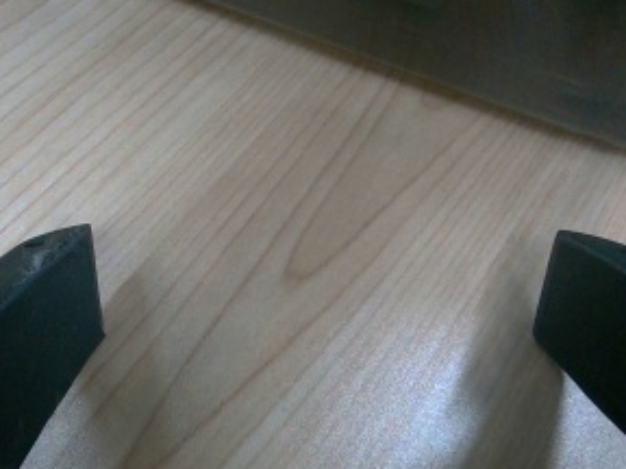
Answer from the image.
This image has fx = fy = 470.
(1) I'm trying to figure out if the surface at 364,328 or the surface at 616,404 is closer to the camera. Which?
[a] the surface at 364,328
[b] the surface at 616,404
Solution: [b] the surface at 616,404
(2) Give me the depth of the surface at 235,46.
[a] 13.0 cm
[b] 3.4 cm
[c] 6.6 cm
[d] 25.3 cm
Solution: [a] 13.0 cm
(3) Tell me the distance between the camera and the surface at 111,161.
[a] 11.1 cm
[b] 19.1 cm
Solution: [a] 11.1 cm
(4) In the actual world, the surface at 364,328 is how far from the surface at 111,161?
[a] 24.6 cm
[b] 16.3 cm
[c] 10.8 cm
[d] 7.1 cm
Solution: [d] 7.1 cm
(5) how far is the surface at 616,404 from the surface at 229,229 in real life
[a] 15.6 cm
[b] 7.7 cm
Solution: [b] 7.7 cm
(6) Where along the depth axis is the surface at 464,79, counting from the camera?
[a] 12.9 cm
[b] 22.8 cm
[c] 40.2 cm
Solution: [a] 12.9 cm
